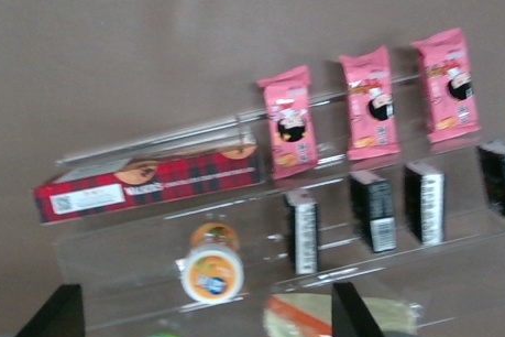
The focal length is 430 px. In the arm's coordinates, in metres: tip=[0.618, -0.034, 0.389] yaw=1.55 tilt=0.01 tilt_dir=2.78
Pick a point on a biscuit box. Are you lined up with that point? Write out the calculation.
Biscuit box: at (121, 184)
Spot straight below the gripper: (229, 161)
Error right in the picture ≈ -0.111 m
Error up in the picture ≈ -0.020 m
Picture right, in the arm's axes = (cos(yaw), sin(yaw)) = (cos(1.55), sin(1.55)) = (0.021, 1.000)
Picture up, in the arm's axes = (-sin(yaw), cos(yaw)) = (-1.000, 0.021)
Move = error right × picture right + error up × picture up = -0.111 × (0.021, 1.000) + (-0.020) × (-1.000, 0.021) = (0.018, -0.111) m
New position = tip + move = (0.618, -0.034) + (0.018, -0.111) = (0.636, -0.145) m
Distance to move = √(0.018² + (-0.111)²) = 0.112 m
Lined up (within 0.02 m)? 0.112 ≥ 0.02, so no
